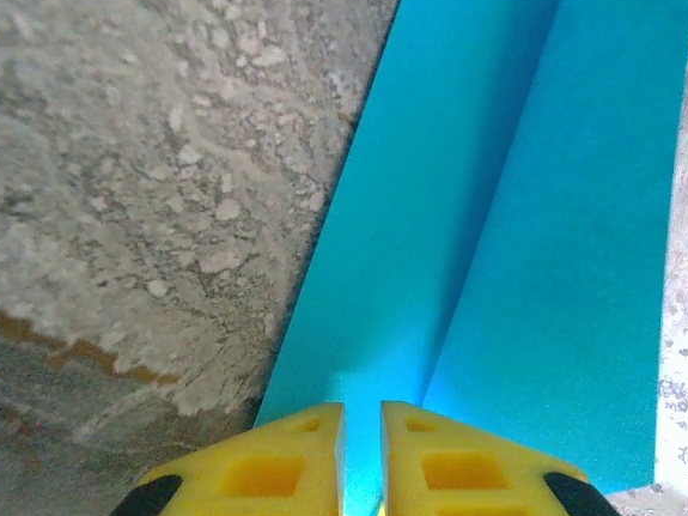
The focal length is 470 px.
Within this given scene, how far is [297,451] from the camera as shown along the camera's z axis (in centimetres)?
7.1

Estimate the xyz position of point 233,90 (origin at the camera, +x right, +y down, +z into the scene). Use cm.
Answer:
(-1.3, -1.9, 5.4)

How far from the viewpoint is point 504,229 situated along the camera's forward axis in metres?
0.097

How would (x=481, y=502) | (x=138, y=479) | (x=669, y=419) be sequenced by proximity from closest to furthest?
(x=481, y=502) → (x=138, y=479) → (x=669, y=419)

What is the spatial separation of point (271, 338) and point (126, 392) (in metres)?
0.024

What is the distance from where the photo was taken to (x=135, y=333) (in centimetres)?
6.3

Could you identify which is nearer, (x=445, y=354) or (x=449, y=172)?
(x=449, y=172)

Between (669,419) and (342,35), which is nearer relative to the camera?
(342,35)

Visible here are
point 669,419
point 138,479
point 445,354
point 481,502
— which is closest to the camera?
point 481,502

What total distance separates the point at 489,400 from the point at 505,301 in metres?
0.024

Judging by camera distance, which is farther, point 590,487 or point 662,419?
point 662,419

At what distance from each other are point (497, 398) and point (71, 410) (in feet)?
0.271

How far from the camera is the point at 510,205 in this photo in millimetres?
95

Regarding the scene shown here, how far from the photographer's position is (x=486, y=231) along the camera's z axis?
0.101 metres

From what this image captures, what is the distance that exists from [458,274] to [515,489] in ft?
0.169

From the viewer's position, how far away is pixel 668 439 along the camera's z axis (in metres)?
0.604

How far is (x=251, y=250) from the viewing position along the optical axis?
0.223 ft

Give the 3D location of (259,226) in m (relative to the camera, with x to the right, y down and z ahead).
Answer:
(-0.012, -0.004, 0.067)

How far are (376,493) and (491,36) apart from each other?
0.394 ft

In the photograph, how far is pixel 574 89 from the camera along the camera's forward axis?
3.22 inches

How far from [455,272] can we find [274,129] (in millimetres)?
57

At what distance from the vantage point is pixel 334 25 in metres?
0.058

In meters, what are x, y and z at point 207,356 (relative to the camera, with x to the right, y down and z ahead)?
(-0.021, 0.015, 0.073)
